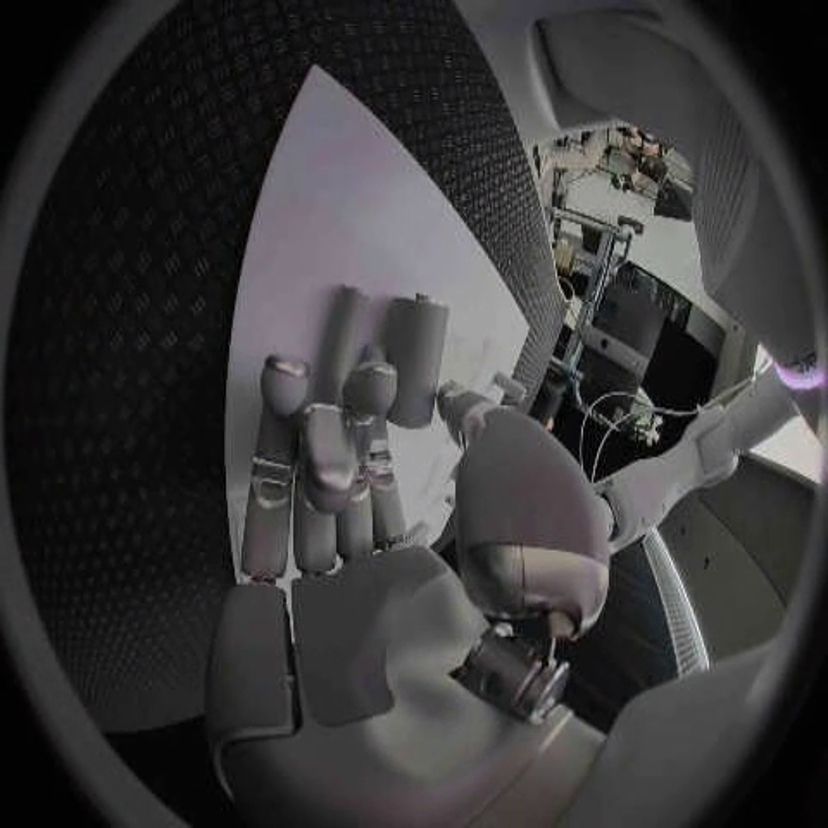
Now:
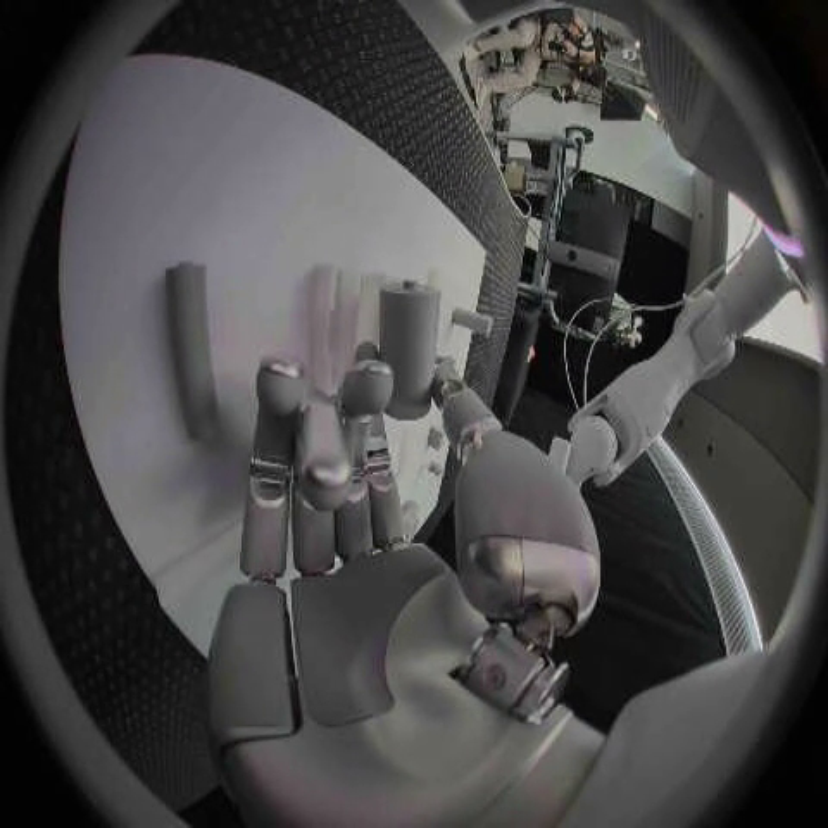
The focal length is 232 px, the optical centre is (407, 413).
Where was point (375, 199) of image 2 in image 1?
[462, 273]
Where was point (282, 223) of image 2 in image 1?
[404, 275]
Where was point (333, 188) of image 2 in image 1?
[439, 259]
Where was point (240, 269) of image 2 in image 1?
[372, 298]
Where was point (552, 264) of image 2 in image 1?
[584, 347]
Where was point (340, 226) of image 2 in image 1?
[437, 288]
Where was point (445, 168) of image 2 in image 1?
[512, 253]
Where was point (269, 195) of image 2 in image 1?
[402, 252]
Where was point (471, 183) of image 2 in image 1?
[529, 267]
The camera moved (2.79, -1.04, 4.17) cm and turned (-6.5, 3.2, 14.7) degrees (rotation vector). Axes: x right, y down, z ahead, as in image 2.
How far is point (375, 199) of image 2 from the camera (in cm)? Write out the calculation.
Same point in image 1: (462, 273)
Lens distortion: too large to triangulate
Depth ≈ 11.9 cm
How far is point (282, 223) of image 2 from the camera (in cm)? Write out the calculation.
Same point in image 1: (404, 275)
Lens distortion: too large to triangulate
Depth ≈ 8.1 cm
